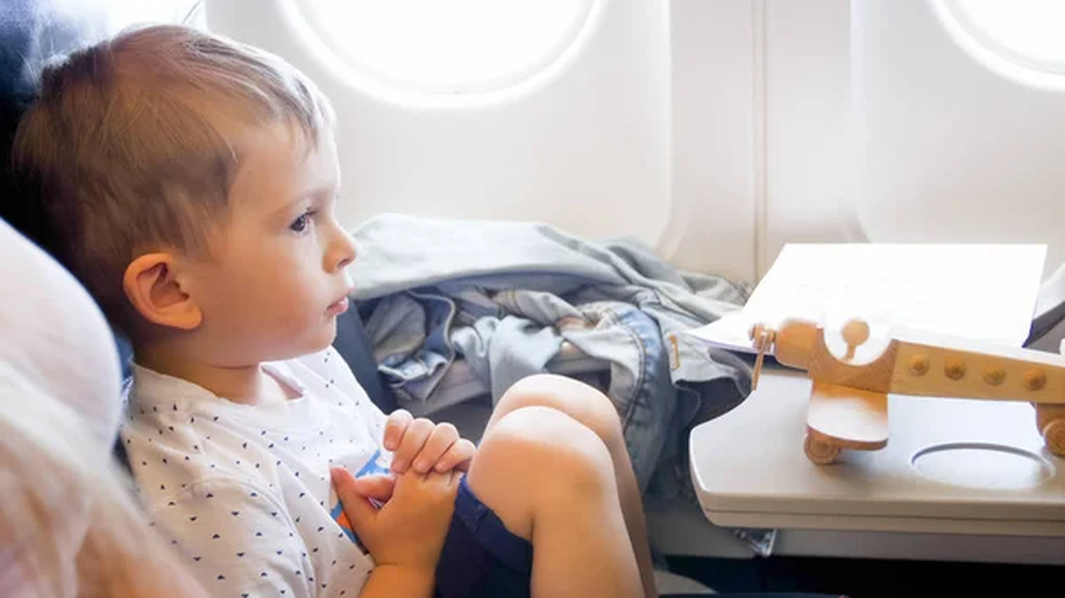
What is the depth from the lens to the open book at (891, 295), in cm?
95.0
